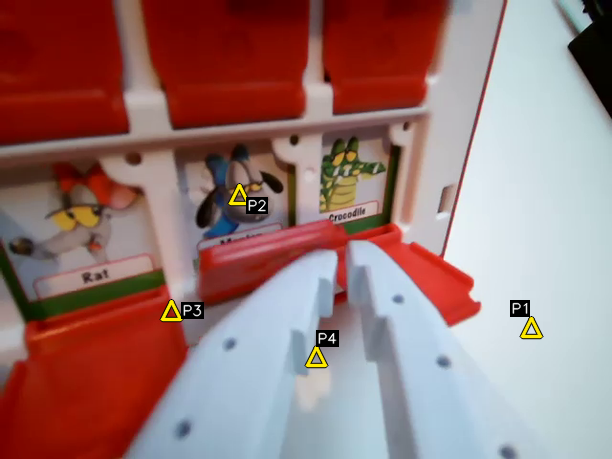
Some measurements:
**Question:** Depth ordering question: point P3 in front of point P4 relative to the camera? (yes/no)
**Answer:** yes

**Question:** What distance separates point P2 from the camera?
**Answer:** Depth: 77 mm.

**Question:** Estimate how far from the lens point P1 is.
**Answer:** 126 mm, roughly.

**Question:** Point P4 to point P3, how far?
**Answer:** I'd say 47 mm.

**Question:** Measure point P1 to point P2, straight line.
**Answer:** Somewhere around 121 mm.

